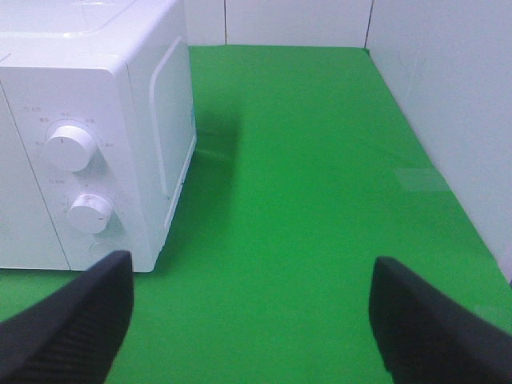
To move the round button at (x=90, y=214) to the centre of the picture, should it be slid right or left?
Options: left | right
right
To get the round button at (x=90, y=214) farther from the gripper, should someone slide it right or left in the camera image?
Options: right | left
left
